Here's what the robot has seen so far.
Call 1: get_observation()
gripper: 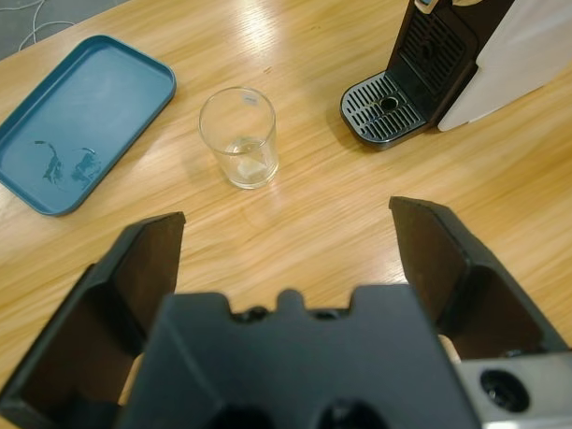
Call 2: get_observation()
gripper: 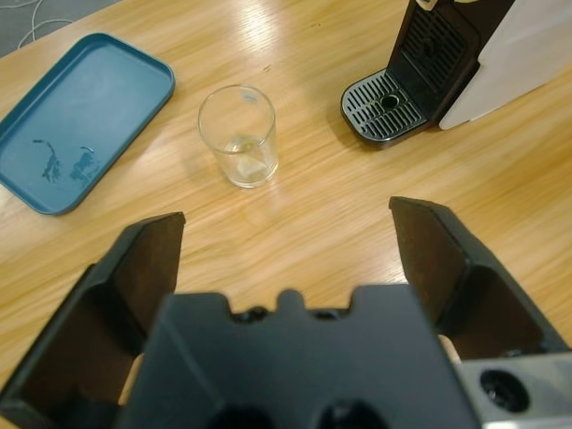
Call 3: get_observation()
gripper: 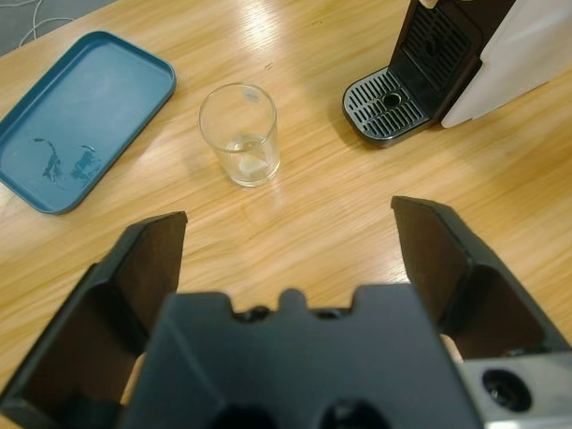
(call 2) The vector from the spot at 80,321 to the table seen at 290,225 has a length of 25.3 centimetres.
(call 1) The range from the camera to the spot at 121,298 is 7.6 centimetres.
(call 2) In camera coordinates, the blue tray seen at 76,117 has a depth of 36.9 centimetres.
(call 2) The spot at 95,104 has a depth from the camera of 37.3 centimetres.
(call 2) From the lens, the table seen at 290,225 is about 31.1 centimetres away.
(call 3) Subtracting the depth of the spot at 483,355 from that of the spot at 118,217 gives 25.1 centimetres.
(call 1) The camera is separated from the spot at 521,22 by 20.5 centimetres.
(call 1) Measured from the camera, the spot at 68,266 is 31.0 centimetres away.
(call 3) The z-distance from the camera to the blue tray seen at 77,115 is 36.8 centimetres.
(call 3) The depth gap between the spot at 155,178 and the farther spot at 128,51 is 5.8 centimetres.
